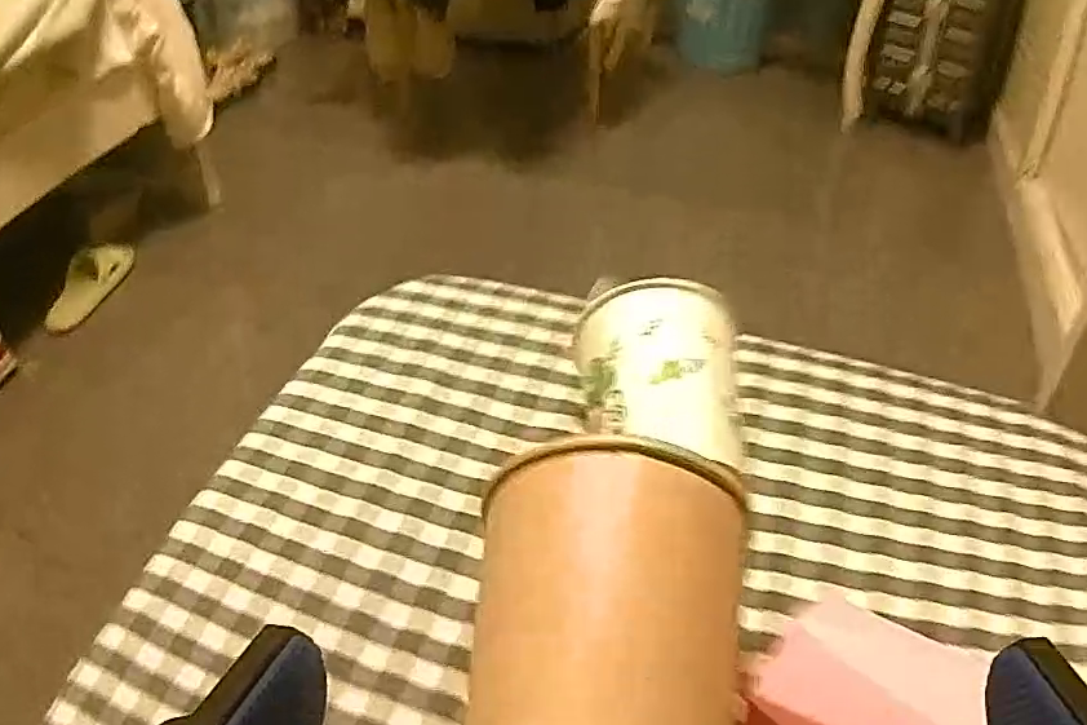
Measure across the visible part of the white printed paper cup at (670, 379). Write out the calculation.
Physical span ~ 5.7 cm
Endpoints: (582, 385), (734, 375)
Span in the image = sqrt((734 - 582)**2 + (385 - 375)**2) = 152 px
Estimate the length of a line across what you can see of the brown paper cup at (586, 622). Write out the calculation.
Physical span ~ 6.9 cm
Endpoints: (475, 619), (736, 628)
Span in the image = sqrt((736 - 475)**2 + (628 - 619)**2) = 261 px
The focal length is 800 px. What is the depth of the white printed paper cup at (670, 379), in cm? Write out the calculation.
Depth = focal length * physical span / span in the image = 800 * 5.7 / 152 = 30.0 cm
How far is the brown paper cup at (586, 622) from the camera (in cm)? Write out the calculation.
Depth = focal length * physical span / span in the image = 800 * 6.9 / 261 = 21.1 cm
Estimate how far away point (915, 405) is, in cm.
37.5
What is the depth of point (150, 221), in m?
1.372
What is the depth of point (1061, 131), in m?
1.474
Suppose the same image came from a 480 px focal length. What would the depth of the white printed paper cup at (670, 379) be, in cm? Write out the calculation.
Depth = focal length * physical span / span in the image = 480 * 5.7 / 152 = 18.0 cm
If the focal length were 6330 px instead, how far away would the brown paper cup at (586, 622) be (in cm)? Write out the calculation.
Depth = focal length * physical span / span in the image = 6330 * 6.9 / 261 = 167.3 cm
